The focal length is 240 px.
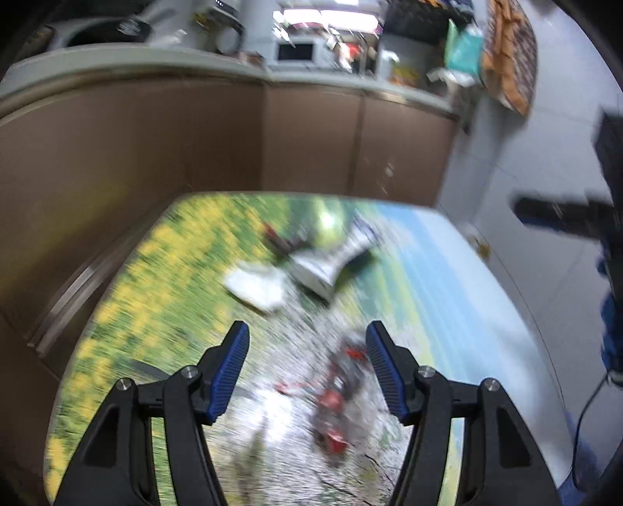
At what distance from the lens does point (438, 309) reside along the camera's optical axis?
0.262 meters

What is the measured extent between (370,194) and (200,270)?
3.319ft

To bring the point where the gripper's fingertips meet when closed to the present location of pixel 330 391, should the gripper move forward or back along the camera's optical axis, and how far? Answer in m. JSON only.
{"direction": "forward", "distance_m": 0.047}

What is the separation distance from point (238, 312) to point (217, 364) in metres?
0.164

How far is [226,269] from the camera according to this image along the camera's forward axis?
289 mm

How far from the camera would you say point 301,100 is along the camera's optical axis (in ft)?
2.958

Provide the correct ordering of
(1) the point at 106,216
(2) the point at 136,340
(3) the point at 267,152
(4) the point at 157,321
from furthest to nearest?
1. (3) the point at 267,152
2. (1) the point at 106,216
3. (4) the point at 157,321
4. (2) the point at 136,340

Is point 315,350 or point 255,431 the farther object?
point 315,350

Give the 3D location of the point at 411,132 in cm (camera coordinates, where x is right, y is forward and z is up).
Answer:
(47.0, 89.9, 58.7)

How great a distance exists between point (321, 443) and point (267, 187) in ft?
3.926

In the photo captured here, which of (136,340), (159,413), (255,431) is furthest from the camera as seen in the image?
(136,340)

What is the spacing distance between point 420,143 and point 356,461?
1.158 m

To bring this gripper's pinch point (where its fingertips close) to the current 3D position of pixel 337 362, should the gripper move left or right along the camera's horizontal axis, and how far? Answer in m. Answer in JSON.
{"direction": "right", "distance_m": 0.026}

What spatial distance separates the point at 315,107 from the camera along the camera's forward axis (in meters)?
0.913

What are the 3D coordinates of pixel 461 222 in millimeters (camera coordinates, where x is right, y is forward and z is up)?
(709, 933, 184)

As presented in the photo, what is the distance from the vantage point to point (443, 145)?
0.895m

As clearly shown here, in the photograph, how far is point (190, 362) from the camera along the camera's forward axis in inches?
7.30

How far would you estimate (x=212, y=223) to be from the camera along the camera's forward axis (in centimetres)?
37.4

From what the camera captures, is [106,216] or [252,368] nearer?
[252,368]

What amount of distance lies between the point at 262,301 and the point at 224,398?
168mm

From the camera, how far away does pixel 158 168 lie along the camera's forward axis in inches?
17.20

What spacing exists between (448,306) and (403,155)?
937mm

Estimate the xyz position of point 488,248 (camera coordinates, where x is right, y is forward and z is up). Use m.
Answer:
(0.611, 0.643, 0.045)

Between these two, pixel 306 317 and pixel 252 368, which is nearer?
pixel 252 368

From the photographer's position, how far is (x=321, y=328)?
0.233 meters

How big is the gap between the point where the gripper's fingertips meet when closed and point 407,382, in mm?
70

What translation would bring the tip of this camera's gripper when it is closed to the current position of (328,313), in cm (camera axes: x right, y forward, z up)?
(2.2, 11.8, -1.9)
